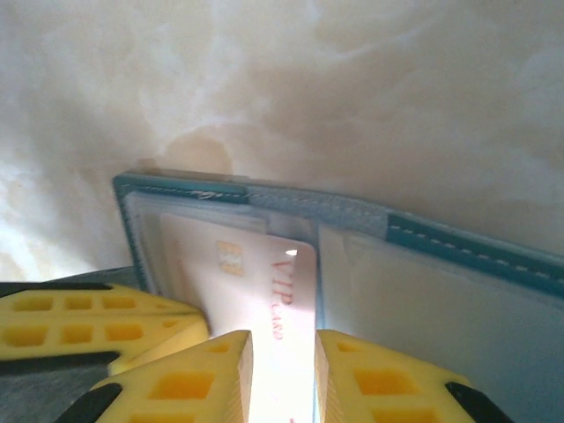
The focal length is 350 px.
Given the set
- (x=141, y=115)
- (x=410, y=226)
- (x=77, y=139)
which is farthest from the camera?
(x=77, y=139)

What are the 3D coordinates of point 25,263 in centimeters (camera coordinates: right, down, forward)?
(-15.2, 2.8, 20.3)

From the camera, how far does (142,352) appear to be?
0.092 metres

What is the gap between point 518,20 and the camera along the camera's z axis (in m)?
0.059

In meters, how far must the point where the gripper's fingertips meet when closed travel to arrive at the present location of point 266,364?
0.029

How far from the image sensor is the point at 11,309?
99mm

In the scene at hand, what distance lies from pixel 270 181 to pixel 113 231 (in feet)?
0.276

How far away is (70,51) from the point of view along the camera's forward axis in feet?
0.370

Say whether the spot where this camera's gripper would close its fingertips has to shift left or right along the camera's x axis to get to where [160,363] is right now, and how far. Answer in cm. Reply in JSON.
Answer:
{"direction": "left", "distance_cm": 2.6}

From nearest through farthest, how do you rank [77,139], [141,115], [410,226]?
1. [410,226]
2. [141,115]
3. [77,139]

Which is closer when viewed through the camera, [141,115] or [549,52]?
[549,52]

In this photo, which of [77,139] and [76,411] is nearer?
[76,411]

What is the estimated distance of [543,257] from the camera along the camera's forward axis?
0.071 m

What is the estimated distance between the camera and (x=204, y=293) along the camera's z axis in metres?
0.119

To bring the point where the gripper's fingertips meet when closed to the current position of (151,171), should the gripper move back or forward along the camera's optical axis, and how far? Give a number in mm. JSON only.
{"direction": "forward", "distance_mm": 25}

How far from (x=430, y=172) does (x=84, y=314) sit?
104mm

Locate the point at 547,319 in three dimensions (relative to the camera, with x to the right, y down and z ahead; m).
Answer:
(0.058, 0.023, 0.075)

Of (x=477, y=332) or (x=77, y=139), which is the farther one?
(x=77, y=139)

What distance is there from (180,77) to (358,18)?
0.051 metres

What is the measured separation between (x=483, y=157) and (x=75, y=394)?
10.5 centimetres

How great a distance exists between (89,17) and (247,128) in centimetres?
6.1

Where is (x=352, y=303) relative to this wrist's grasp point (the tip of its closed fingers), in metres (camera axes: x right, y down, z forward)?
(0.019, -0.011, 0.000)

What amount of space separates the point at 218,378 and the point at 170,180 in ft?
0.220

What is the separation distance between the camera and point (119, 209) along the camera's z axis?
12.7 centimetres

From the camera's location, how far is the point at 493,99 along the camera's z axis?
0.213 ft

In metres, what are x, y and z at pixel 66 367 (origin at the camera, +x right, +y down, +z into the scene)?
(-0.051, 0.036, 0.081)

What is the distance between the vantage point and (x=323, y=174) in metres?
0.088
